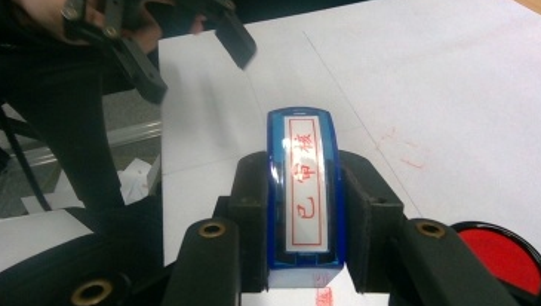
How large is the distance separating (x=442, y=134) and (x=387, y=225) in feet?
0.87

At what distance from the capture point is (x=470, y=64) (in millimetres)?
365

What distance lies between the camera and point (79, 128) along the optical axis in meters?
0.40

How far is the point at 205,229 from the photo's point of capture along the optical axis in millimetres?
71

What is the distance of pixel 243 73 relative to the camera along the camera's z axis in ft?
1.30

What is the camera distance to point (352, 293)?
0.21 meters

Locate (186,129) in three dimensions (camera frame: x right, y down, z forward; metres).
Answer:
(-0.089, -0.024, 0.339)

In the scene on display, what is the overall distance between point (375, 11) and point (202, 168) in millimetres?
348

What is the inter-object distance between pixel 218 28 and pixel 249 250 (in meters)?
0.22

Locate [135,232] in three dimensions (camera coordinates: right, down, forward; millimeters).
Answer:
(-132, 78, 313)

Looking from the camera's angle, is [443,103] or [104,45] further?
[443,103]

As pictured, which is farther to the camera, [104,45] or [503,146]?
[503,146]

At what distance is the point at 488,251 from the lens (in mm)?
211

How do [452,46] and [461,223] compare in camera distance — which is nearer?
[461,223]

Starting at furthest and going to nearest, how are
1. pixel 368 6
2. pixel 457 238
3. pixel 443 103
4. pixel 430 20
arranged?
pixel 368 6 → pixel 430 20 → pixel 443 103 → pixel 457 238

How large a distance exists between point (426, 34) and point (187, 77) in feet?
1.01

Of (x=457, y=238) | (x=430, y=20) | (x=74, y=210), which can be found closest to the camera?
(x=457, y=238)

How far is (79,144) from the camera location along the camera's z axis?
0.41 meters

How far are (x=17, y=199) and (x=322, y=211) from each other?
4.765 feet

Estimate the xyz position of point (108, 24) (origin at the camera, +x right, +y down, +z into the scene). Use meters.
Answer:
(-0.099, -0.079, 0.199)

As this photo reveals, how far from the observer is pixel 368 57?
1.294 feet

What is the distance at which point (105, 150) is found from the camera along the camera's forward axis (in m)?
0.45

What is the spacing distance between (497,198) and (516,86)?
15.6 cm
